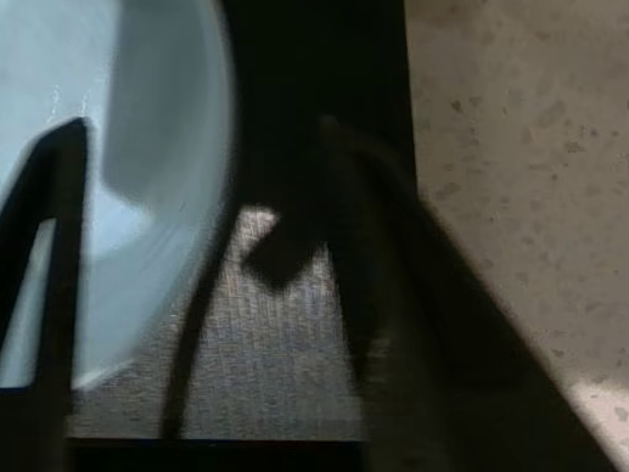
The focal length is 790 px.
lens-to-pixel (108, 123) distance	7.1 inches.
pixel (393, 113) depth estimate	7.1 inches.
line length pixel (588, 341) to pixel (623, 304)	0.4 inches.
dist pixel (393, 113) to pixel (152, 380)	3.6 inches.
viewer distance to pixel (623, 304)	7.7 inches.
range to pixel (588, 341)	7.9 inches.
